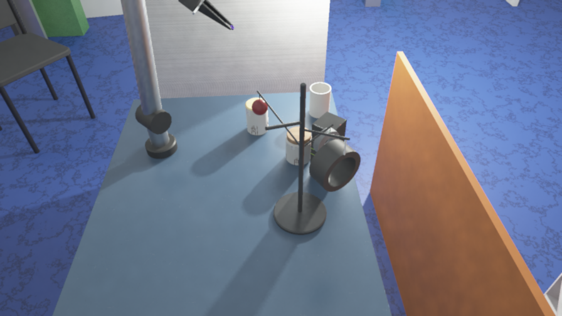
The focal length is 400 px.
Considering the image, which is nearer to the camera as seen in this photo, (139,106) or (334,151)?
(334,151)

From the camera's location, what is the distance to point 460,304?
108.2 cm

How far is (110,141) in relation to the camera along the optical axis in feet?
7.618

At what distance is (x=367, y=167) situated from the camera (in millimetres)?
2130

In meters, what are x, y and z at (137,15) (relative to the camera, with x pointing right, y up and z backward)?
(-0.364, 0.363, -1.023)

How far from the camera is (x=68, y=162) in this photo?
2.197m

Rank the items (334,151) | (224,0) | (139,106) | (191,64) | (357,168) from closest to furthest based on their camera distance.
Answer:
1. (334,151)
2. (357,168)
3. (139,106)
4. (224,0)
5. (191,64)

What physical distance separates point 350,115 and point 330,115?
137.8cm

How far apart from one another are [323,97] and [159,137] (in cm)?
56.1

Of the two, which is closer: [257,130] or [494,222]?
[494,222]

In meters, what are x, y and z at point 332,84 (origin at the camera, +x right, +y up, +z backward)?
(0.352, 0.501, -2.734)

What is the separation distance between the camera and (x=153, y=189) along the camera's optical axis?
1.200m

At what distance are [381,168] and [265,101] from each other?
930 millimetres

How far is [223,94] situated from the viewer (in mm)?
1846

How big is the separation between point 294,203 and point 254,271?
0.760ft

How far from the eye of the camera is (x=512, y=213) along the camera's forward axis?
1.888 metres

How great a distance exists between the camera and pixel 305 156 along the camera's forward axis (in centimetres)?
124.0
